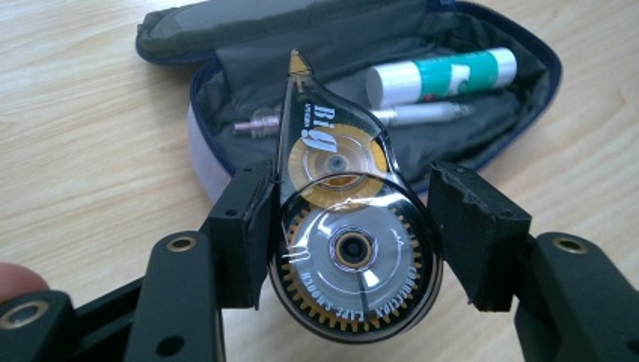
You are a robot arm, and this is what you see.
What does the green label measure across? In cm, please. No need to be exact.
2 cm
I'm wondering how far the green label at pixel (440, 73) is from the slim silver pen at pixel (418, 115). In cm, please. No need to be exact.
3 cm
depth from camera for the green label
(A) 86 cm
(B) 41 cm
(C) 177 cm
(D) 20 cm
D
